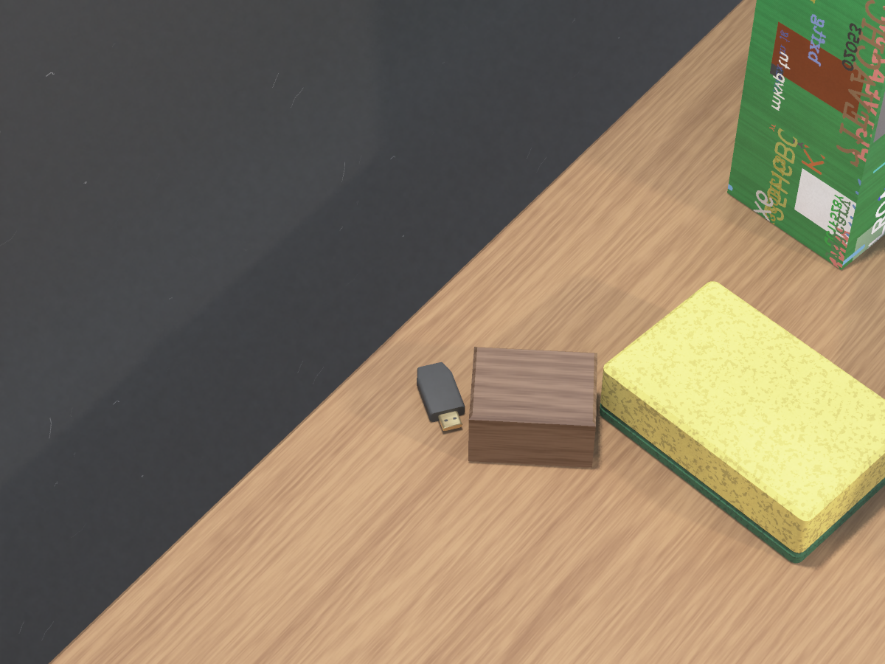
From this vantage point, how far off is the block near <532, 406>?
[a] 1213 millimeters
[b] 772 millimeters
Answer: b
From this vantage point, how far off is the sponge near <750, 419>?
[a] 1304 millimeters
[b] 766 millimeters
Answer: b
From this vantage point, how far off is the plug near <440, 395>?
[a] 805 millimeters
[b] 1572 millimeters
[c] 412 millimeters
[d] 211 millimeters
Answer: a
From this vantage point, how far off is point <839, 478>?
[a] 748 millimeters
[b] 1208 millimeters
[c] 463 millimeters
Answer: a
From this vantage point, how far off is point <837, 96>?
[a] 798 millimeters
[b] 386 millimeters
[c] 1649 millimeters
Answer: a
